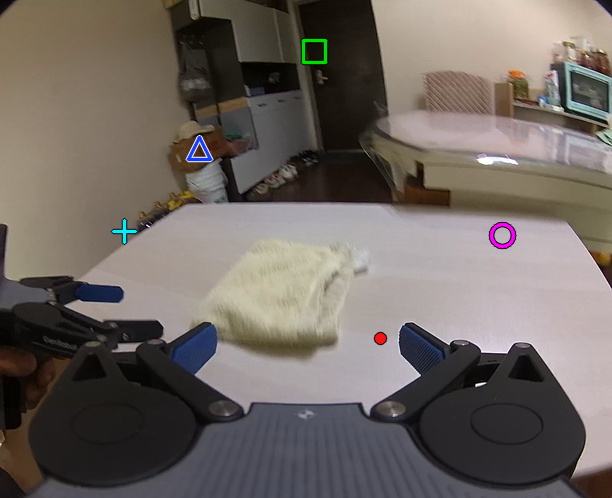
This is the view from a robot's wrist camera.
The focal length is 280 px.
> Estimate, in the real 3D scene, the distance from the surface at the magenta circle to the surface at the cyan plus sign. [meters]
Approximately 2.02 m.
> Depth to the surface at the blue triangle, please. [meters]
1.85 m, roughly.
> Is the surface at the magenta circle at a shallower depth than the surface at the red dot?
nope
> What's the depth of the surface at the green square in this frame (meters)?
Maybe 2.74 m.
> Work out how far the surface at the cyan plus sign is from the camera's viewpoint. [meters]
1.65 m or so.
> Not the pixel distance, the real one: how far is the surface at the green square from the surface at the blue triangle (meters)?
I'd say 2.09 m.
